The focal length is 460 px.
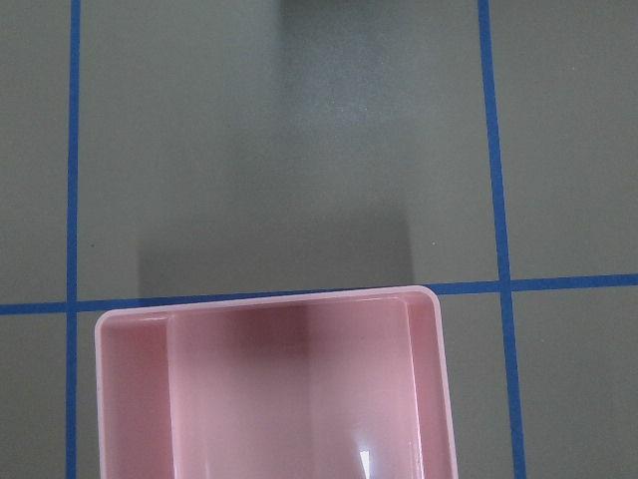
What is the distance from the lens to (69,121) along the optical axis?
45.8 cm

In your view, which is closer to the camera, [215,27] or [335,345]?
[335,345]

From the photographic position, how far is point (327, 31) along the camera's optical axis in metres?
0.446

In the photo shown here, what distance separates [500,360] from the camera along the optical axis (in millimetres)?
409

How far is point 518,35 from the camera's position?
0.432 metres

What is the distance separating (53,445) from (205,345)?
17.4 cm

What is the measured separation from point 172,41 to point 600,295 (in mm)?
467

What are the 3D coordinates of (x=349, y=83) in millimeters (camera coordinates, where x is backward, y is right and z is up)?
(-440, 28, 148)

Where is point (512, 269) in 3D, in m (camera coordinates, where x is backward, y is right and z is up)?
(-0.415, 0.173, -0.029)

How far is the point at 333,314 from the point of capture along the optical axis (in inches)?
16.57

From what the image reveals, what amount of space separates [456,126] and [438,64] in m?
0.062

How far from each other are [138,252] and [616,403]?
453mm

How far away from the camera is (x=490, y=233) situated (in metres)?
0.419

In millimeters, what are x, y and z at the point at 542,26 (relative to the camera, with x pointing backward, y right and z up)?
(-431, 209, 198)

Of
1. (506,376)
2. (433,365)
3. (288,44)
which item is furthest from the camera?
(288,44)

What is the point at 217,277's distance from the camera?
17.09 inches

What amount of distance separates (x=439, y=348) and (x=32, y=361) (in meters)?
0.381

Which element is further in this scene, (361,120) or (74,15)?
(74,15)

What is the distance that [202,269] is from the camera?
1.430ft

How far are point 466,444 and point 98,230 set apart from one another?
0.394 meters

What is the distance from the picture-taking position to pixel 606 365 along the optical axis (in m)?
0.402

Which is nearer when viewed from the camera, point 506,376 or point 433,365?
point 433,365

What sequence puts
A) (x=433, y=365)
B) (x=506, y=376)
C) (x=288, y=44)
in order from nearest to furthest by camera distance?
1. (x=433, y=365)
2. (x=506, y=376)
3. (x=288, y=44)
